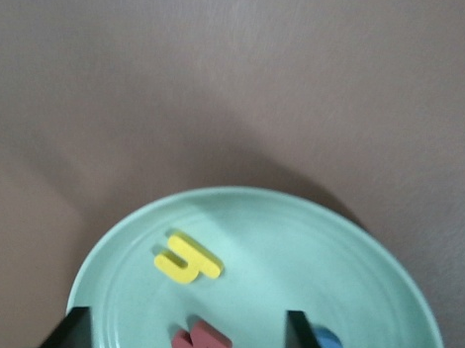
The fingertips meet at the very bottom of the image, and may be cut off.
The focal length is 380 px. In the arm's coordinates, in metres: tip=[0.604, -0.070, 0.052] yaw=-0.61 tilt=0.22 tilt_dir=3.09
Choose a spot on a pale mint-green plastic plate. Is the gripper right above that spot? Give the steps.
Pale mint-green plastic plate: at (292, 256)
Going straight down, the gripper lands at: (213, 278)
Offset right in the picture ≈ 0.044 m
Offset up in the picture ≈ 0.016 m
Picture right, in the arm's axes = (cos(yaw), sin(yaw)) = (cos(-0.61), sin(-0.61)) = (0.820, -0.573)
Picture up, in the arm's axes = (-sin(yaw), cos(yaw)) = (0.573, 0.820)
Move = offset right · picture right + offset up · picture up = 0.044 · (0.820, -0.573) + 0.016 · (0.573, 0.820) = (0.045, -0.012) m
Goal = tip + move = (0.604, -0.070) + (0.045, -0.012) = (0.649, -0.082) m
Length of the move = √(0.045² + (-0.012)²) = 0.047 m
Lined up (within 0.02 m)? 0.047 ≥ 0.02, so no
